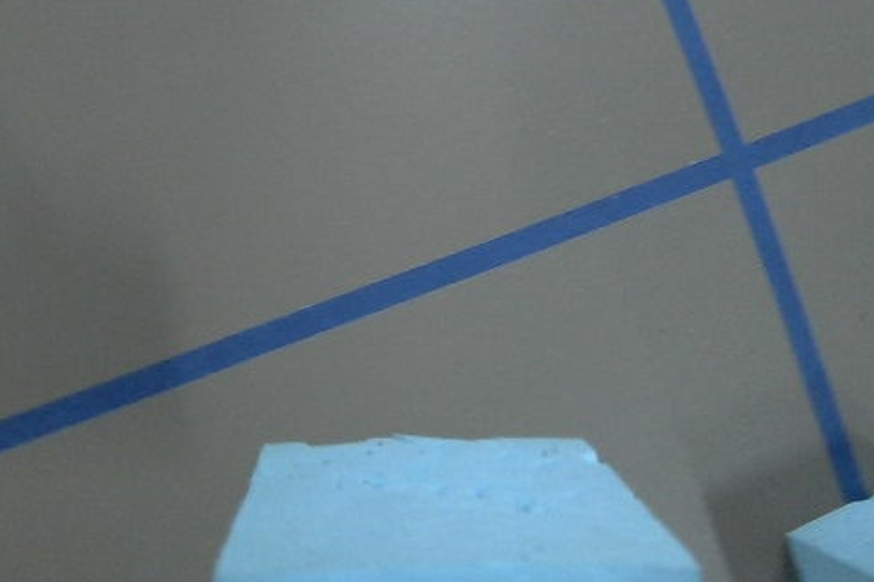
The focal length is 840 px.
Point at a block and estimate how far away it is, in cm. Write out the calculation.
Pixel: (392, 541)
Opposite edges: (226, 542), (678, 542)
Size in pixels = 678 - 226 = 452 px
Actual size ≈ 5.9 cm
Distance from the camera = focal length · actual size / size in pixels = 840 · 5.9 / 452 = 11.0 cm
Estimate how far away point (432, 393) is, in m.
0.295
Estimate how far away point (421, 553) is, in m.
0.107
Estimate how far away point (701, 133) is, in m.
0.319
